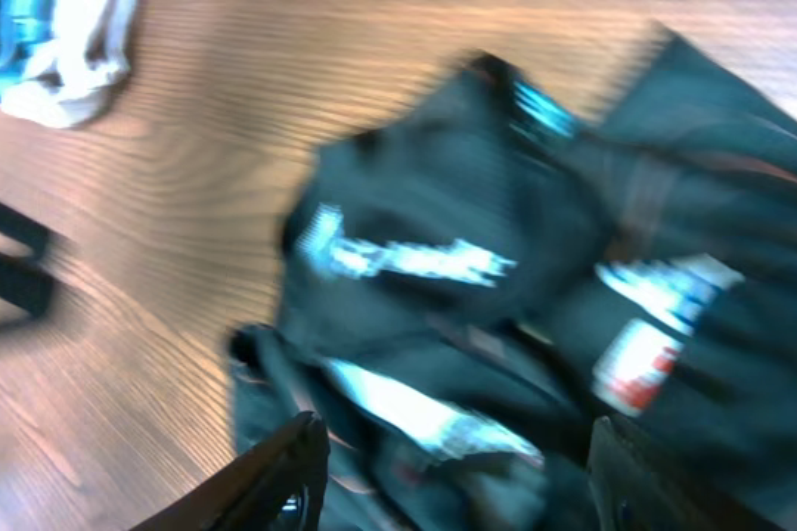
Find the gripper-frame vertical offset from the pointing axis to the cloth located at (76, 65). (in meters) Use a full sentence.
The TCP, moving up or down in the end effector's frame to center on the cloth located at (76, 65), needs to go 0.060 m up.

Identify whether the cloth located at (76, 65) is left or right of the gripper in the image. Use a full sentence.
To reach the cloth located at (76, 65), the hand has to go left.

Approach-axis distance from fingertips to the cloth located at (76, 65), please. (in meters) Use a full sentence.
The axial distance from the jaws to the cloth located at (76, 65) is 0.272 m.

